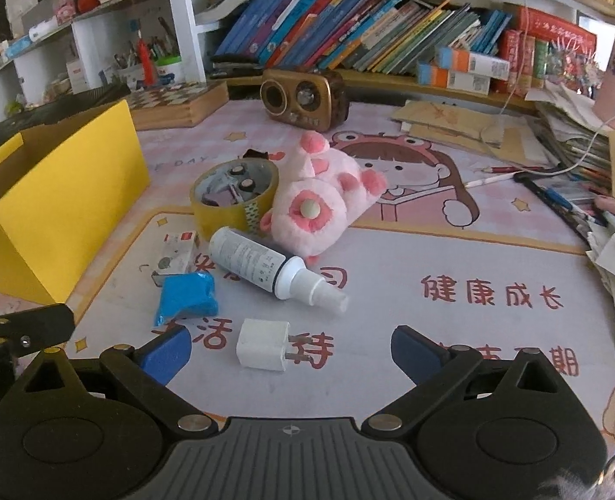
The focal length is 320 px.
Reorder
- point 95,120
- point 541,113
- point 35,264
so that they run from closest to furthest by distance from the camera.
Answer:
point 35,264 → point 95,120 → point 541,113

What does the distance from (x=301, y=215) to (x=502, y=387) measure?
0.181 meters

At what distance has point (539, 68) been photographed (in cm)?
46.2

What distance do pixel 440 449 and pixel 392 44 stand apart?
668mm

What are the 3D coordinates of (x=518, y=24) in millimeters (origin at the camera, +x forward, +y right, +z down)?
(422, 430, -444)

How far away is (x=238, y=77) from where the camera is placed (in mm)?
594

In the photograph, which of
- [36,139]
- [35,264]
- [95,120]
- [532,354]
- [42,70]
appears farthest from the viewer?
[42,70]

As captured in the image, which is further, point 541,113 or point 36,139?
point 541,113

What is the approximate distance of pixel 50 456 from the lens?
0.113ft

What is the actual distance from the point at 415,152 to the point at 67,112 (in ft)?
2.641

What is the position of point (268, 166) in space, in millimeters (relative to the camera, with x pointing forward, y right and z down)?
(299, -37, -80)

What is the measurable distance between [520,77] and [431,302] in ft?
1.808

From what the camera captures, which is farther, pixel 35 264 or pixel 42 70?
pixel 42 70

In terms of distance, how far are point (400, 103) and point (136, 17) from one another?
2.836 feet

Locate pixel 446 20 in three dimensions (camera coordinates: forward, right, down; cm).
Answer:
(46.3, 27.3, -43.6)

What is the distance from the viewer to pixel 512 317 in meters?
0.211

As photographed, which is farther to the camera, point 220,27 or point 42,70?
point 42,70

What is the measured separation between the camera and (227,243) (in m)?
0.237

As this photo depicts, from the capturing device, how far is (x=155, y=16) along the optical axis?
0.720 meters

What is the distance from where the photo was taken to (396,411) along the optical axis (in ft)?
0.197

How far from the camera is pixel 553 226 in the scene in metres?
0.284

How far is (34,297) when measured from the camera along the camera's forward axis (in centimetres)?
22.6

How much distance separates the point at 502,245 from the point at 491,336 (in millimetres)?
106
